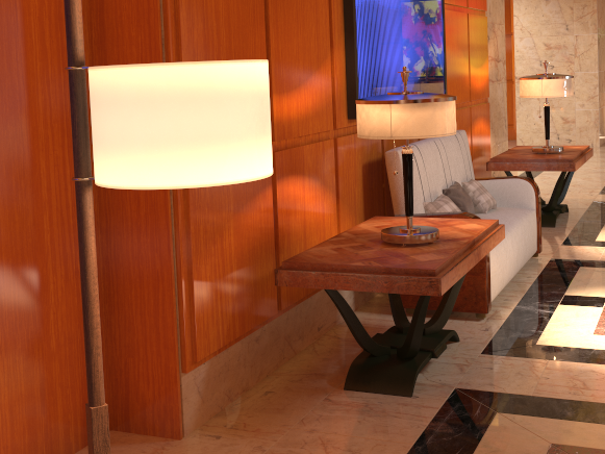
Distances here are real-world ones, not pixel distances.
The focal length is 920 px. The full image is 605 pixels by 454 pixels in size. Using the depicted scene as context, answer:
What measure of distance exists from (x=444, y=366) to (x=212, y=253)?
4.39 ft

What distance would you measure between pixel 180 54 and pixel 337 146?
1683 mm

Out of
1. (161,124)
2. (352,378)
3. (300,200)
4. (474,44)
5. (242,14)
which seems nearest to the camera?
(161,124)

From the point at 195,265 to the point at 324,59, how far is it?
1.64m

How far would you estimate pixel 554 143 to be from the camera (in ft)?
49.0

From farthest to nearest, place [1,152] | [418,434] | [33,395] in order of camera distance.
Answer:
1. [418,434]
2. [33,395]
3. [1,152]

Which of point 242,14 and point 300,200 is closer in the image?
point 242,14

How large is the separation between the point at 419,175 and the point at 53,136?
2.62m

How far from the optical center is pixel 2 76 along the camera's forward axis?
3.12 m

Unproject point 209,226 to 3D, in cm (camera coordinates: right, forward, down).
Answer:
(-37, 374, 0)

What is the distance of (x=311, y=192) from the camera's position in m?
4.70

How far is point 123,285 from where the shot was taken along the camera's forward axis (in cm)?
368

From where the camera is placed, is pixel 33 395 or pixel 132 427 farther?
pixel 132 427

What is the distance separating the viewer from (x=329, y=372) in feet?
14.5

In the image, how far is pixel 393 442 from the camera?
3589 mm

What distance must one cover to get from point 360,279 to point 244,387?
794mm

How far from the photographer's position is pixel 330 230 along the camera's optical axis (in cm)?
495

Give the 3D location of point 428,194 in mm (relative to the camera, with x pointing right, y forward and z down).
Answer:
(757, 5562, -199)

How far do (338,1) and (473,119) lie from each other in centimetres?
326

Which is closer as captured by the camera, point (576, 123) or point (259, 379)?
point (259, 379)

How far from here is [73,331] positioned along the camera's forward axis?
3553mm

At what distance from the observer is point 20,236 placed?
3.25 metres

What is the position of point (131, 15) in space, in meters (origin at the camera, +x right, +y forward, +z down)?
(-0.65, 3.45, -0.81)
